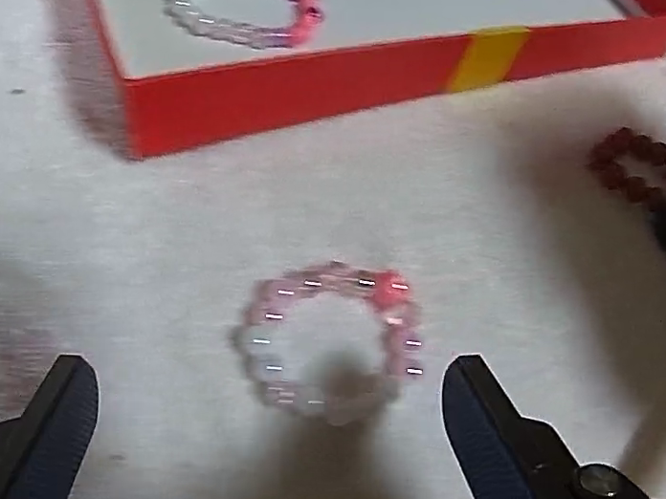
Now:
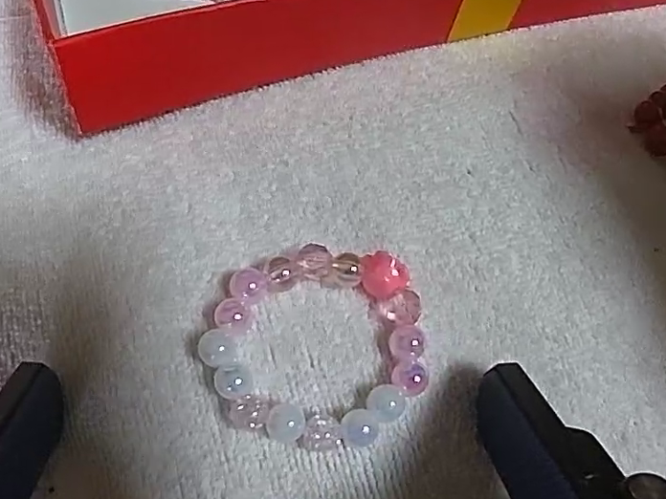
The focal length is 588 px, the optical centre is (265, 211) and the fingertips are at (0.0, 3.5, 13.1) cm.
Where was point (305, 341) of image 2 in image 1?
[326, 338]
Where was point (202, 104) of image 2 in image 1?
[241, 138]
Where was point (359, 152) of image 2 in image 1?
[372, 186]
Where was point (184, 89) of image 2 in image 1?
[227, 124]
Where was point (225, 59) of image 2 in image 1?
[262, 102]
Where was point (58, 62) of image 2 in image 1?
[125, 97]
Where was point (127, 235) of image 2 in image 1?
[180, 246]
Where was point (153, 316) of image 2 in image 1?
[203, 314]
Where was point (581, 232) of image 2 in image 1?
[550, 258]
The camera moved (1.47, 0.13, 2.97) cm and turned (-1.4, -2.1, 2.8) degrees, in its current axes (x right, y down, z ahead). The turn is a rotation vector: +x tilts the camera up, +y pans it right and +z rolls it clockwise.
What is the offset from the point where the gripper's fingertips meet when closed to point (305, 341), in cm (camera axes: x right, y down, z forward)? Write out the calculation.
Match in image 1: (326, 338)
Lens distortion: small
Corrected for the turn = (326, 338) rotated by (1.4, 2.1, -2.8) degrees = (353, 320)
Shift in x = 353 - 305 = 48 px
Pixels from centre = 353 - 265 = 88 px
Depth = (focal length · move right - pixels from centre · move ahead) / shift = (588 · 1.47 - 88 · 2.97) / 48 = (864.36 - 261.36) / 48 = 603 / 48 = 12.6 cm
Right of the camera = (x - centre x) · depth / focal length = (305 - 265) · 12.6 / 588 = 0.9 cm
Down from the camera = (y - centre y) · depth / focal length = (341 - 211) · 12.6 / 588 = 2.8 cm
Offset = (right, down, depth) - fingertips = (0.9, 2.8, 12.6) - (0.0, 3.5, 13.1) = (0.9, -0.7, -0.5) cm
If I closed now, would that point be between the fingertips? yes
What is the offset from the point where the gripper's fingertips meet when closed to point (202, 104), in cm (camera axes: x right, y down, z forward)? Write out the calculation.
Match in image 1: (241, 138)
Lens distortion: small
Corrected for the turn = (241, 138) rotated by (1.4, 2.1, -2.8) degrees = (259, 124)
Shift in x = 259 - 202 = 57 px
Pixels from centre = 259 - 265 = -6 px
Depth = (focal length · move right - pixels from centre · move ahead) / shift = (588 · 1.47 - (-6) · 2.97) / 57 = (864.36 - (-17.82)) / 57 = 882.18 / 57 = 15.5 cm
Right of the camera = (x - centre x) · depth / focal length = (202 - 265) · 15.5 / 588 = -1.7 cm
Down from the camera = (y - centre y) · depth / focal length = (104 - 211) · 15.5 / 588 = -2.8 cm
Offset = (right, down, depth) - fingertips = (-1.7, -2.8, 15.5) - (0.0, 3.5, 13.1) = (-1.7, -6.3, 2.4) cm
If I closed now, would that point be between the fingertips? no
